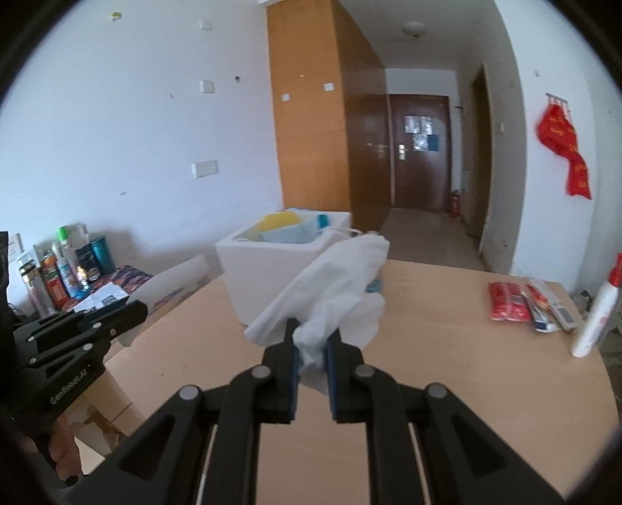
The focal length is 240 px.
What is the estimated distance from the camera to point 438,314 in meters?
0.379

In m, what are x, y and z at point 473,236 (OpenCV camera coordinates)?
(2.052, -0.350, 2.501)

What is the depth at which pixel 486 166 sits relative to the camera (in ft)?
6.681

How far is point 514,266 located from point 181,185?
6.961 ft

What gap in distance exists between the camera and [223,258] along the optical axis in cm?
34.8

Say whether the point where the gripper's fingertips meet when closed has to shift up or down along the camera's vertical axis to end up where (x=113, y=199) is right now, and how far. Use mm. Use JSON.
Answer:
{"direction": "up", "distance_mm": 316}

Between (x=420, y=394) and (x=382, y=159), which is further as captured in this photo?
(x=382, y=159)

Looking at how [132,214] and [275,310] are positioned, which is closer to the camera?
[275,310]

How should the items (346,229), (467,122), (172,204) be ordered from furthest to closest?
(467,122) > (172,204) > (346,229)

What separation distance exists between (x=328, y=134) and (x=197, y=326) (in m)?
1.555

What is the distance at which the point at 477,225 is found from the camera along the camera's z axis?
2.401 metres

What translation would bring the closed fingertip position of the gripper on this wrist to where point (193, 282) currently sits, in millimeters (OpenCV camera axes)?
(-96, -22, 45)

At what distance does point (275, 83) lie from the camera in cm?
145.2

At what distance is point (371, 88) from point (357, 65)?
20.69 inches

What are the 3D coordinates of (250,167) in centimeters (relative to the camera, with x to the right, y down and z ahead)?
(-41.8, -66.4, 150.4)

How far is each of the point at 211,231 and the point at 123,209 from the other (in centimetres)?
57.7

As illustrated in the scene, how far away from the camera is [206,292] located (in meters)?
0.524

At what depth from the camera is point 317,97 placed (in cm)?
140.3

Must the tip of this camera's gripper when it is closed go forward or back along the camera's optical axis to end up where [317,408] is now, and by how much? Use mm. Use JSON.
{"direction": "forward", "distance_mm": 124}

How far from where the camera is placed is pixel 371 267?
129 millimetres

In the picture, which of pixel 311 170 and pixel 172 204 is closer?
pixel 172 204

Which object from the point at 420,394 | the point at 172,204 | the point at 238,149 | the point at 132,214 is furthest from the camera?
the point at 238,149

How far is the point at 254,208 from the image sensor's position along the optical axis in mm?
1618

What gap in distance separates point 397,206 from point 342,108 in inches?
108.71

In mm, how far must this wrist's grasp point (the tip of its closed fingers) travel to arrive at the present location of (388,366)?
225

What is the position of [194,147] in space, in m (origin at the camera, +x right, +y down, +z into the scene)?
(-0.635, -0.632, 1.066)

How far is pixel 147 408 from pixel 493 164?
2.541 metres
